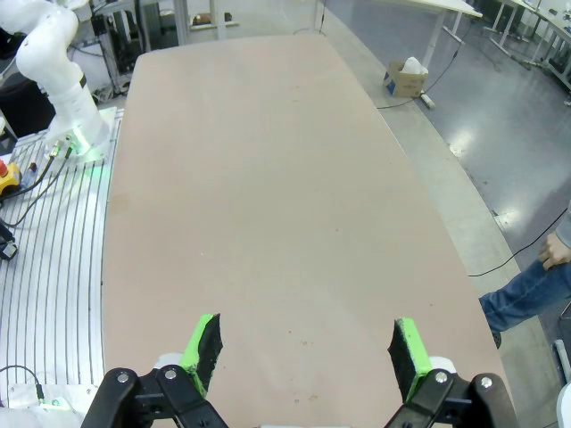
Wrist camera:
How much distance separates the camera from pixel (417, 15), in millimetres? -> 3525 millimetres
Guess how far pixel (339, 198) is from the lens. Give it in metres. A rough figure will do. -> 0.57 metres
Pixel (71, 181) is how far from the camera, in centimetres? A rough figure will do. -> 74 centimetres
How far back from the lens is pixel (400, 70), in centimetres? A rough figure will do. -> 222 centimetres
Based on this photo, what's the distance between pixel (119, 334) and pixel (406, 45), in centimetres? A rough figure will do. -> 350 centimetres
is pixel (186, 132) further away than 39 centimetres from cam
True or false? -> true
